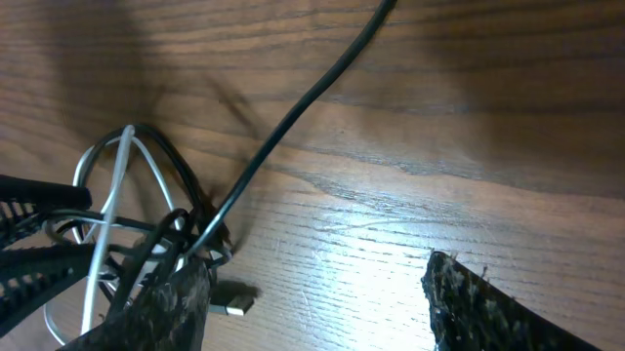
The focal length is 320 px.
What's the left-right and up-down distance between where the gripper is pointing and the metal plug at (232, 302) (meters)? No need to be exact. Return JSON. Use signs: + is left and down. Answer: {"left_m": 0.05, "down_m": 0.08}
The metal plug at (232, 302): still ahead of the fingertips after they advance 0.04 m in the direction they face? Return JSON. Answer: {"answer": true}
